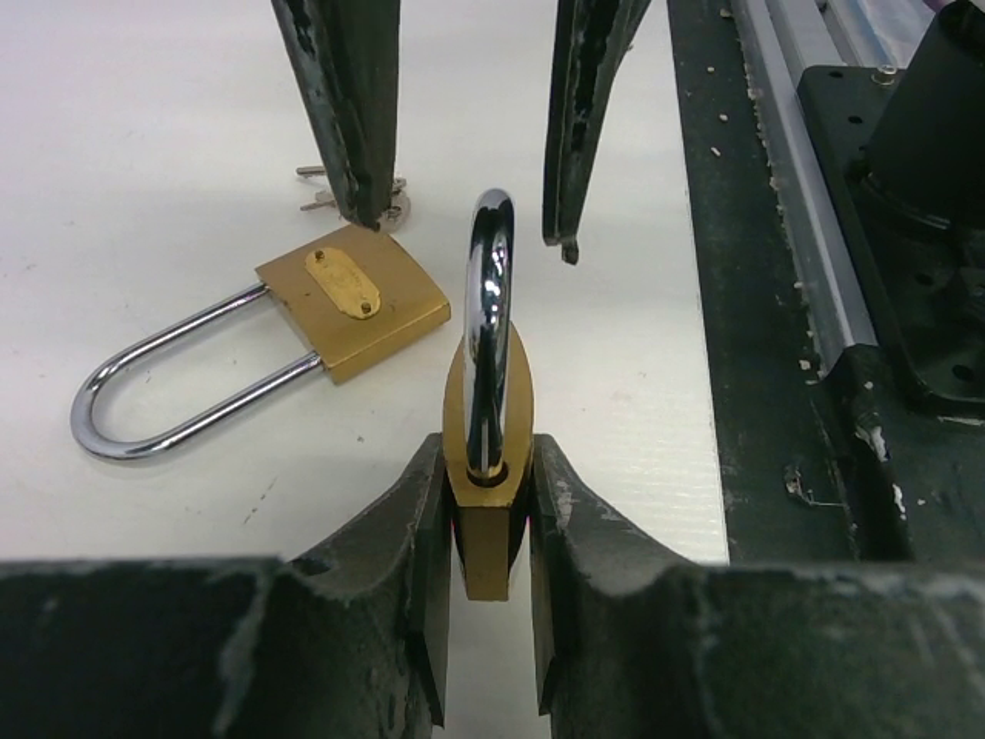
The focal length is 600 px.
- how wide the long-shackle brass padlock @ (487, 424) is, in centimetres?
- 1.7 cm
